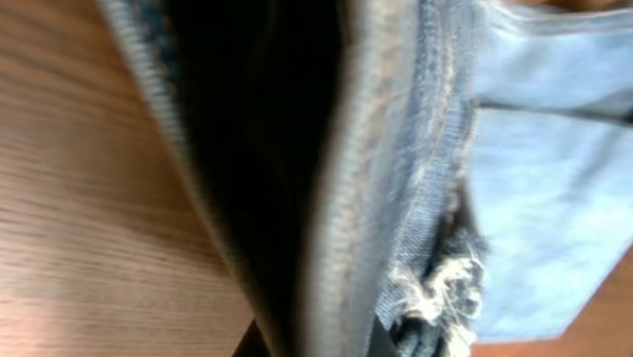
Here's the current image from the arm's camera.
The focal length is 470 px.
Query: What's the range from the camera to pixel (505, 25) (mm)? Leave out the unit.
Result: 243
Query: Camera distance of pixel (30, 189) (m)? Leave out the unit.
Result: 0.169
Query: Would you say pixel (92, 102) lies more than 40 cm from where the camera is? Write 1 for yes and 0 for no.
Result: 0
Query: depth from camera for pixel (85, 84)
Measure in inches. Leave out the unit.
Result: 6.3
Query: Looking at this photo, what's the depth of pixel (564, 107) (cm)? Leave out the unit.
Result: 28.7
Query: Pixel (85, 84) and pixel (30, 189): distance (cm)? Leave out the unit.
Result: 4.4
